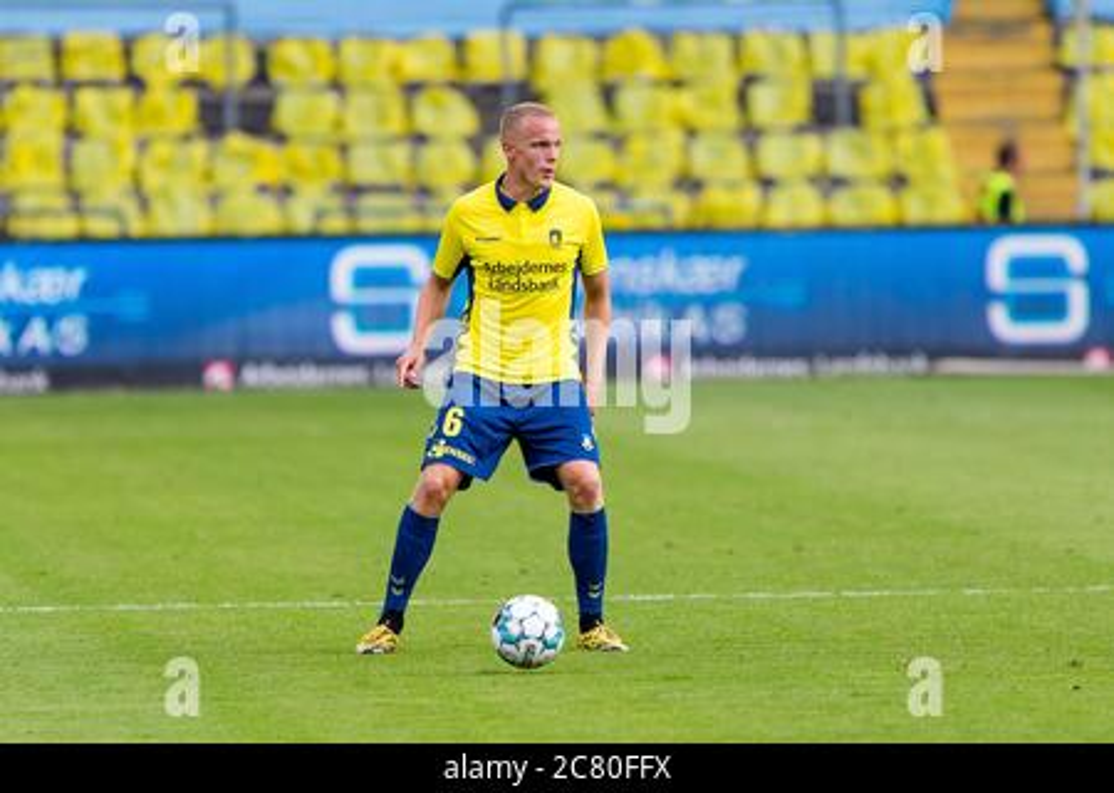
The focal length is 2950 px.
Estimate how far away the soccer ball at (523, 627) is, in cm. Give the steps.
Opposite edges: (490, 631), (565, 632)
Actual size ~ 27.8 cm
Apparent size = sqrt((565 - 490)**2 + (632 - 631)**2) = 75 px
Distance = focal length * actual size / apparent size = 2950 * 27.8 / 75 = 1093.5 cm
